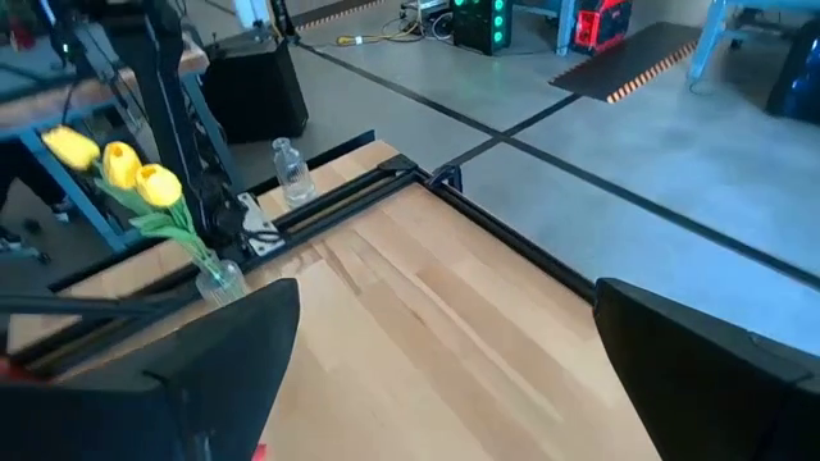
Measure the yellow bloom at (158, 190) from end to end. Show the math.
Physical size ≈ 4.0 cm
Edge pixels: (158, 165), (158, 206)
Size in the image = 206 - 165 = 41 px
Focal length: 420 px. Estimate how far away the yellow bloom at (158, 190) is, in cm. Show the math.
Distance = focal length * physical size / size in the image = 420 * 4.0 / 41 = 41.0 cm
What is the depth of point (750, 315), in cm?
143.1
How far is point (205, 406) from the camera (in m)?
0.07
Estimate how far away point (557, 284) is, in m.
0.60
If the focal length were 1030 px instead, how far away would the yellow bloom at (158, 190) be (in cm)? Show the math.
Distance = focal length * physical size / size in the image = 1030 * 4.0 / 41 = 100.5 cm
